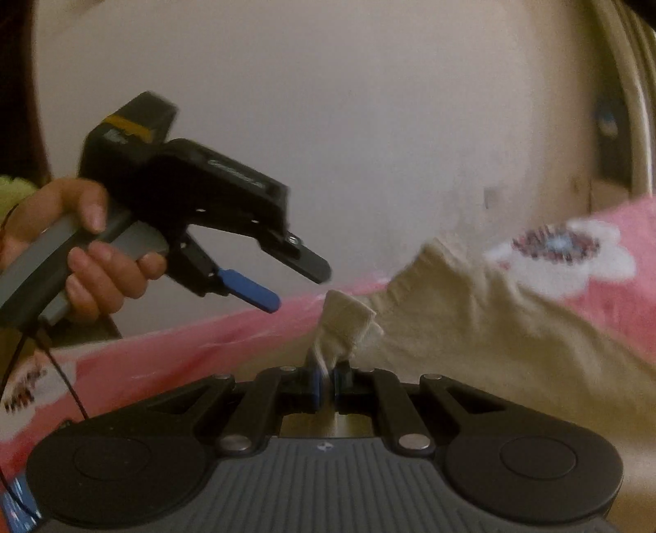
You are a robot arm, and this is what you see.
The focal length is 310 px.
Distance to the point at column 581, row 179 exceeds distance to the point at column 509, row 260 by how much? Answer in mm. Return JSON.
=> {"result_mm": 745}
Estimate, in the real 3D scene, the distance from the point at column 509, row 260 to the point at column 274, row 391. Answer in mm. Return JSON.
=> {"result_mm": 289}
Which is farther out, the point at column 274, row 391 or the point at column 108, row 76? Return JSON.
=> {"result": "point at column 108, row 76"}
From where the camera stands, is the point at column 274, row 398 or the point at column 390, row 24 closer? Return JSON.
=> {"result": "point at column 274, row 398"}
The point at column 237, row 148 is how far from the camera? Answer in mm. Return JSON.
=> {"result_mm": 819}
